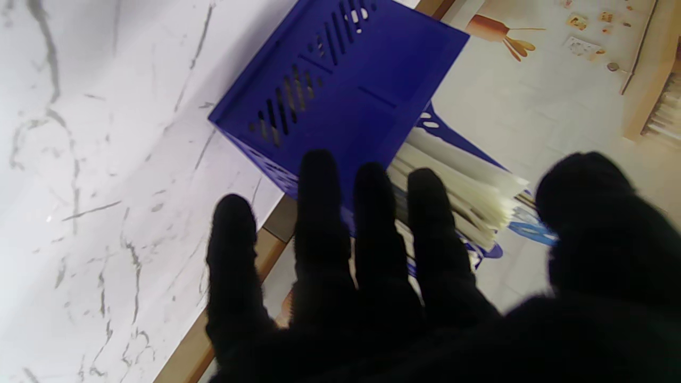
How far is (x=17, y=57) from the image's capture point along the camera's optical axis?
0.106 m

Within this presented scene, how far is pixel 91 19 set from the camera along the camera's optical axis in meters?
0.123

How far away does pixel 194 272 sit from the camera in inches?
13.26

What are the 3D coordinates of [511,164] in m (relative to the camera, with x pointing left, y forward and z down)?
(-0.414, 0.664, -0.064)

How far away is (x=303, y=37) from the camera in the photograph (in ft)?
0.717

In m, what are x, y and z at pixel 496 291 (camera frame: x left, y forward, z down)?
(-0.359, 0.628, 0.217)

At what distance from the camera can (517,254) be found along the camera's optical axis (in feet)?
2.120

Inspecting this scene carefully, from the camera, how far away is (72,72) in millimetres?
127

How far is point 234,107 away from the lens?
0.212 meters

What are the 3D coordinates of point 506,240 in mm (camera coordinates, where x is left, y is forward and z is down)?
(-394, 649, 109)

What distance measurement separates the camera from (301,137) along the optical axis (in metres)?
0.199

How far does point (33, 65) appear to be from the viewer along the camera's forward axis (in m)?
0.112
